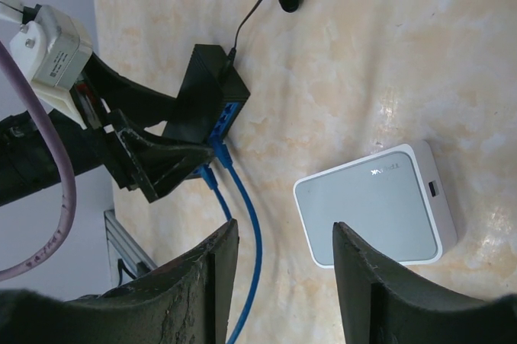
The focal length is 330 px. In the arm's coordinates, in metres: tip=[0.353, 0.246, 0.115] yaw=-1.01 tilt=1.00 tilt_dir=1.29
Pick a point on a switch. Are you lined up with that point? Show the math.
Switch: at (213, 83)
Spot straight below the gripper: (377, 202)
Offset right in the image ~ -0.165 m
Offset up in the image ~ 0.082 m
Image right, in the arm's axes = (cos(yaw), sin(yaw)) = (cos(-1.01), sin(-1.01)) = (0.532, -0.847)
Image up, in the arm's axes = (-sin(yaw), cos(yaw)) = (0.847, 0.532)
Move = offset right * image right + offset up * image up = -0.165 * (0.532, -0.847) + 0.082 * (0.847, 0.532) = (-0.018, 0.183) m
New position = tip + move = (0.353, 0.246) + (-0.018, 0.183) = (0.335, 0.429) m
Distance to move = sqrt((-0.018)**2 + 0.183**2) = 0.184 m
Lined up (within 0.02 m)? 0.184 >= 0.02, so no
